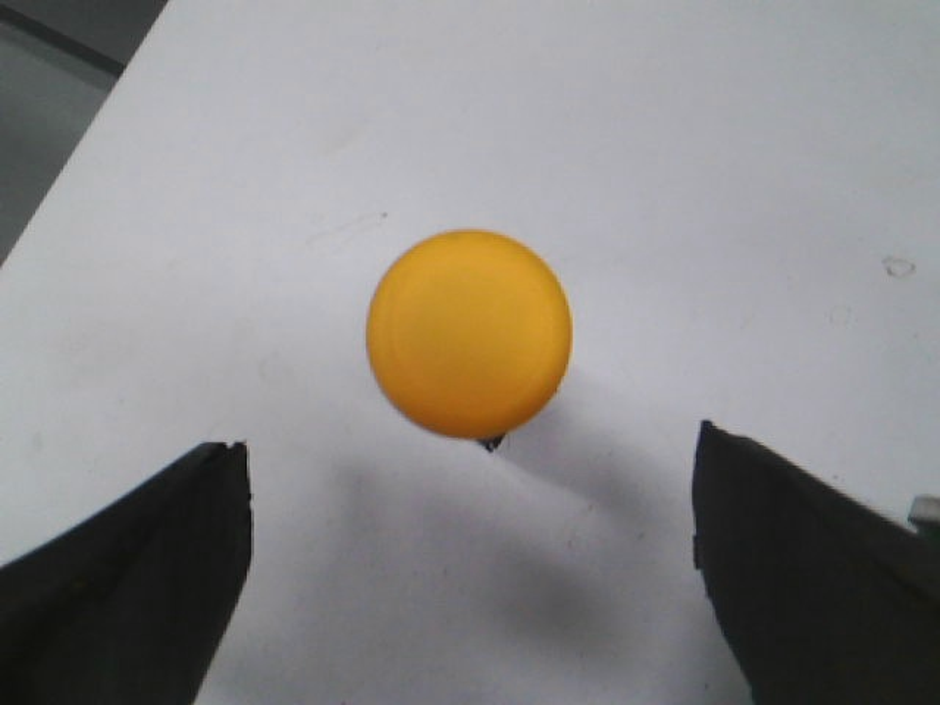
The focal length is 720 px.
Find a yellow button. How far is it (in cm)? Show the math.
Position in the image: (467, 332)
Edges: (423, 427), (516, 241)
Apparent size = √((516 - 423)² + (427 - 241)²) = 208 px
Physical size ≈ 3.9 cm
Depth = focal length × physical size / apparent size = 720 × 3.9 / 208 = 13.5 cm
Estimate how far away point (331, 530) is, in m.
0.198
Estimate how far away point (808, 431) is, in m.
0.206
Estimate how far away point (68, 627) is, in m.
0.066
